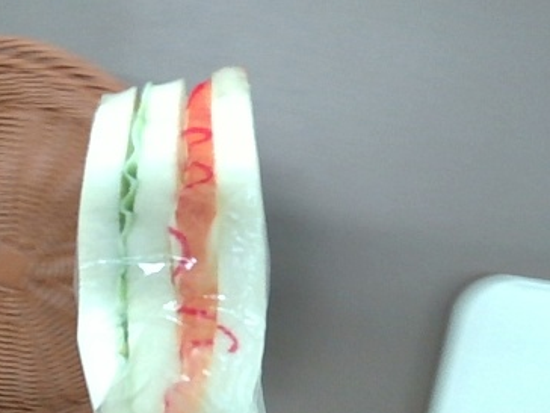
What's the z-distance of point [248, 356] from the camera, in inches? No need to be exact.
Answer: About 5 in
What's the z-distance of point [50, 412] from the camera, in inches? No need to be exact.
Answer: About 16 in
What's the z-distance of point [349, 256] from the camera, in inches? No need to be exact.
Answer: About 17 in
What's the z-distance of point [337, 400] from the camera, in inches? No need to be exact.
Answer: About 17 in
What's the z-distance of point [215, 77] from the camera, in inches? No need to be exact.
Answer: About 7 in
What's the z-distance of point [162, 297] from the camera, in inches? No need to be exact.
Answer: About 6 in
